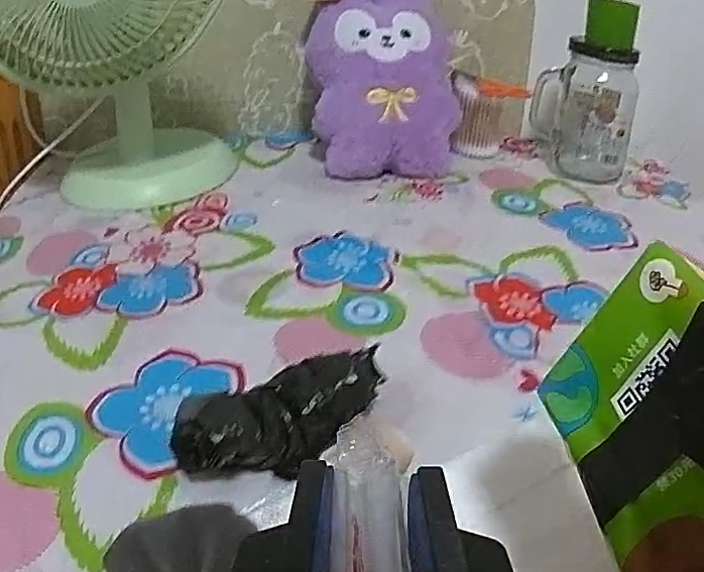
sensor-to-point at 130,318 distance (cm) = 37
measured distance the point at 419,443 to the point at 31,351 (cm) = 23
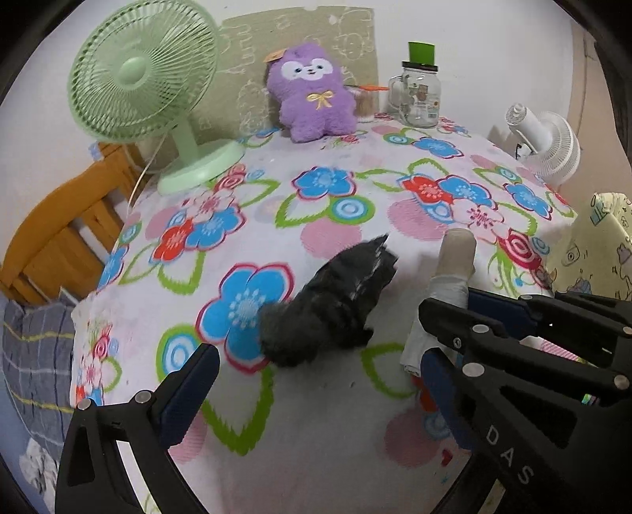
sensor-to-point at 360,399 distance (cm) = 13
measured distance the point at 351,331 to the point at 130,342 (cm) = 19
